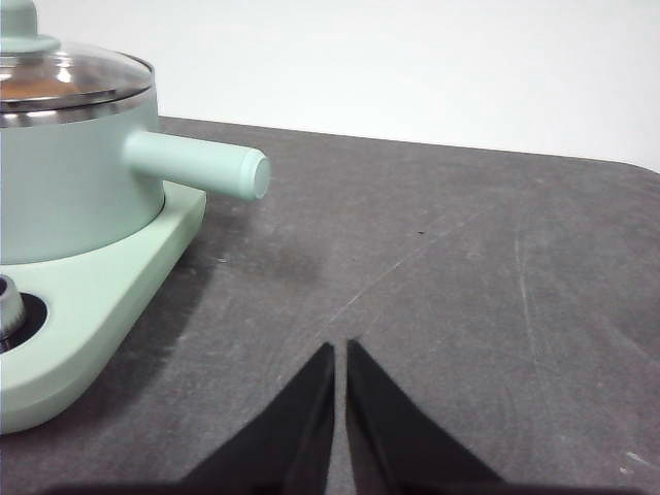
[request] Left or right: in which direction does the handle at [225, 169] need to move to be horizontally centred, with the camera kept still?
[reply] right
[request] Which horizontal direction does the handle take toward the mint-green small steamer in this image, right or left?
[reply] left
[request] Looking at this image, is the handle narrow enough for a gripper whose fingers open to 4 cm?
[reply] Yes.
